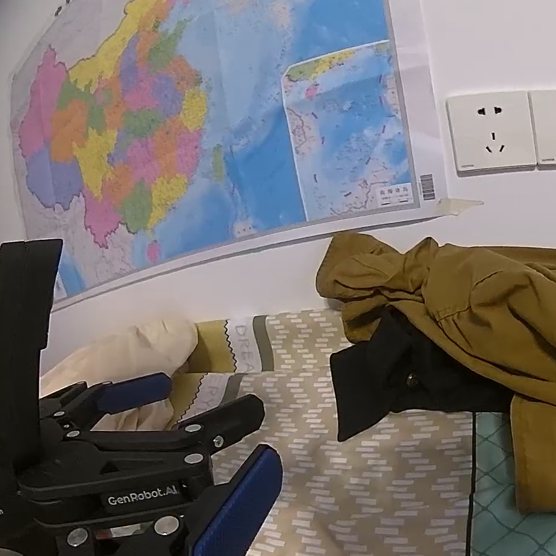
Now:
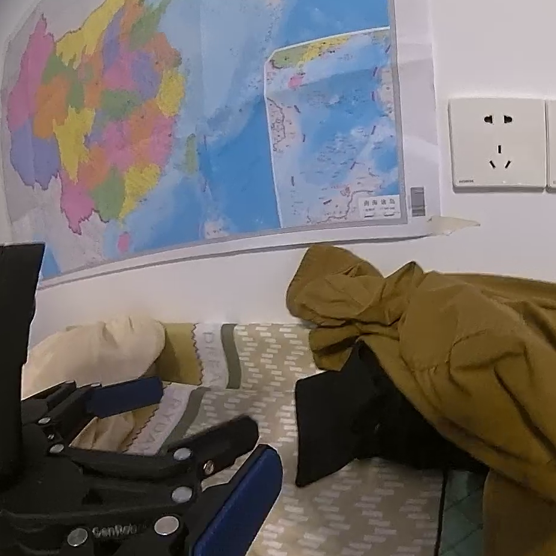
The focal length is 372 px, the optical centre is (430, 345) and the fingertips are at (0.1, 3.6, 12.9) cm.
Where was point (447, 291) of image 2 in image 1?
[462, 253]
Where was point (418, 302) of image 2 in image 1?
[437, 266]
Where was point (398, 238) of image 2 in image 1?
[413, 220]
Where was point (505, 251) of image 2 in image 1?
[507, 224]
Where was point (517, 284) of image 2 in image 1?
[521, 251]
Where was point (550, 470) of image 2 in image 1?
out of view
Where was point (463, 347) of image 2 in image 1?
[480, 288]
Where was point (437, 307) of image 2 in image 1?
[454, 266]
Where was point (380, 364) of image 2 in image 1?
[409, 321]
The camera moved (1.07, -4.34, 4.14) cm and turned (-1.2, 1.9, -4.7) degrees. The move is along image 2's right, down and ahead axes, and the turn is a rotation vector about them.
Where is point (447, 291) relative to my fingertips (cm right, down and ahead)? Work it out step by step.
Match in image 1: (462, 253)
Lens distortion: small
Corrected for the turn = (462, 253) rotated by (1.2, -1.9, 4.7) degrees = (458, 247)
Disparity in y = 247 − 291 = -44 px
Pixels from centre = 247 − 345 = -98 px
Depth = (focal length × move down − pixels from centre × move ahead) ÷ disparity = (372 × (-4.34) − (-98) × 4.14) ÷ (-44) = (-1614.48 − (-405.72)) ÷ (-44) = -1208.76 ÷ (-44) = 27.5 cm
Right of the camera = (x − centre x) × depth ÷ focal length = (447 − 430) × 27.5 ÷ 372 = 1.3 cm
Down from the camera = (y − centre y) × depth ÷ focal length = (291 − 345) × 27.5 ÷ 372 = -4.0 cm
From the fingertips = (right, down, depth) − fingertips = (1.3, -4.0, 27.5) − (0.1, 3.6, 12.9) = (1.2, -7.6, 14.6) cm
Between the fingers? no
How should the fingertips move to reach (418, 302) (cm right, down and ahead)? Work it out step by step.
Match in image 1: (437, 266)
Lens distortion: small
Corrected for the turn = (437, 266) rotated by (1.2, -1.9, 4.7) degrees = (431, 258)
Disparity in y = 258 − 302 = -44 px
Pixels from centre = 258 − 345 = -87 px
Depth = (focal length × move down − pixels from centre × move ahead) ÷ disparity = (372 × (-4.34) − (-87) × 4.14) ÷ (-44) = (-1614.48 − (-360.18)) ÷ (-44) = -1254.3 ÷ (-44) = 28.5 cm
Right of the camera = (x − centre x) × depth ÷ focal length = (418 − 430) × 28.5 ÷ 372 = -0.9 cm
Down from the camera = (y − centre y) × depth ÷ focal length = (302 − 345) × 28.5 ÷ 372 = -3.3 cm
From the fingertips = (right, down, depth) − fingertips = (-0.9, -3.3, 28.5) − (0.1, 3.6, 12.9) = (-1.0, -6.9, 15.6) cm
Between the fingers? no
